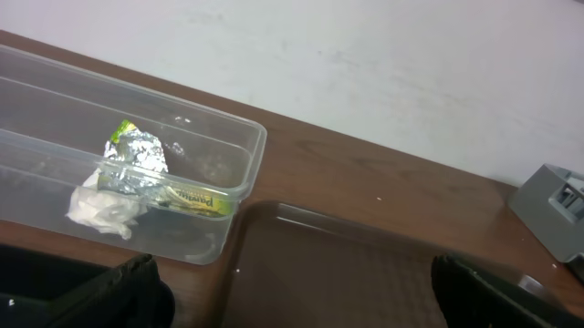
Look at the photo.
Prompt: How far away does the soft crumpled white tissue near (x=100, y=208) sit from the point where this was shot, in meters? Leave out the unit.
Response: 0.253

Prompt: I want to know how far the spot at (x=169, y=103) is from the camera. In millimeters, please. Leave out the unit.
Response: 310

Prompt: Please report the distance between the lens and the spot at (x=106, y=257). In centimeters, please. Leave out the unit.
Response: 24.8

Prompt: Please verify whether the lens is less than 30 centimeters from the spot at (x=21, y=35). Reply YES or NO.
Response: NO.

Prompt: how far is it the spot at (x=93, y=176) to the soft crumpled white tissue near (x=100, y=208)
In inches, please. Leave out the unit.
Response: 1.5

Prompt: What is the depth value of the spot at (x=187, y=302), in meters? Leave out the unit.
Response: 0.237

